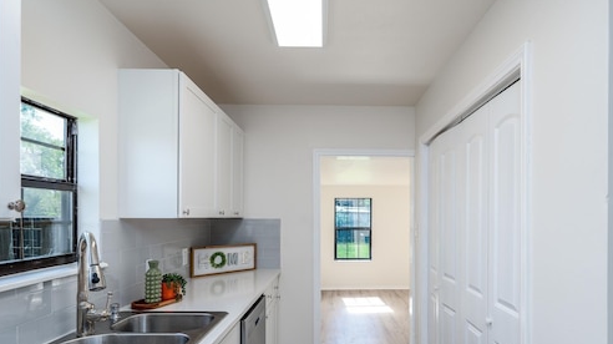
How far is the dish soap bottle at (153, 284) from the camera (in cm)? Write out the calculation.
Edges: (153, 259), (153, 303)
Real size ≈ 25.2 cm
Size in the image = 303 - 259 = 44 px
Focal length ≈ 360 px
Depth = focal length · real size / size in the image = 360 · 25.2 / 44 = 206.2 cm
